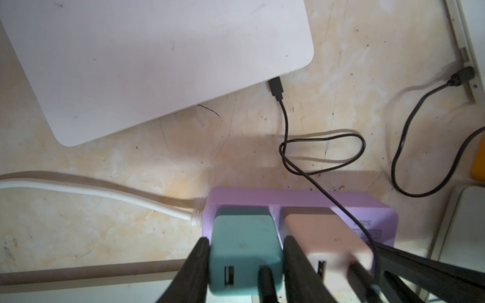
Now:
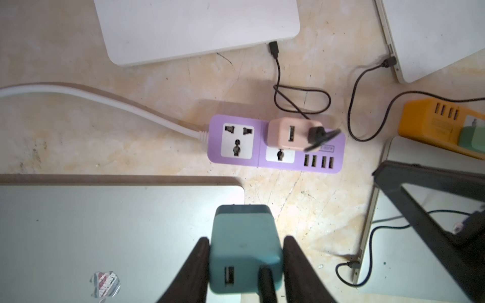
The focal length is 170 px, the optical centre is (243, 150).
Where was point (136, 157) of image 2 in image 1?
[116, 244]
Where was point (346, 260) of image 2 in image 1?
out of view
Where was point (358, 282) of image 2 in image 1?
out of view
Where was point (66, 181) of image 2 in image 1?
[45, 277]
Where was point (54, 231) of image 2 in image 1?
out of view
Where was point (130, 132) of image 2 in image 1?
[105, 217]
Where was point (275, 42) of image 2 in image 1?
[277, 78]
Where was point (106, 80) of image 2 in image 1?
[65, 161]
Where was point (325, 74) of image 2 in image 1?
[356, 108]
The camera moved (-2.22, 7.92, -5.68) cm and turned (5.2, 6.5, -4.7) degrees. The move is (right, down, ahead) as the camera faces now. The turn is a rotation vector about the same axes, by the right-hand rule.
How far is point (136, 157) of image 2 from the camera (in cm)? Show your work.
Match in image 1: (116, 244)
Lens distortion: small, but non-square pixels can throw off triangulation
Depth ≈ 19.6 cm
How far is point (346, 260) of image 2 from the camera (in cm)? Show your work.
Match in image 1: out of view, so can't triangulate
Depth ≈ 24.4 cm
